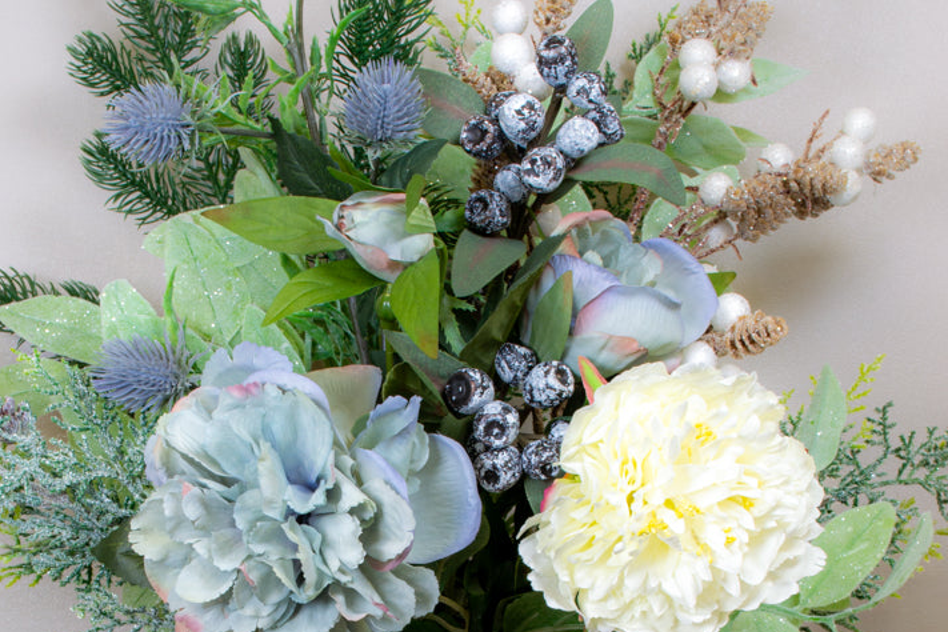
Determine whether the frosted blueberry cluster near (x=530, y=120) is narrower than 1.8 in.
no
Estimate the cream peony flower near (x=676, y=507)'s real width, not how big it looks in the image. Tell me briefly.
Somewhere near 4.2 in.
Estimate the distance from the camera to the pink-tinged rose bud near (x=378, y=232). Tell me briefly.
About 29.8 in from the camera.
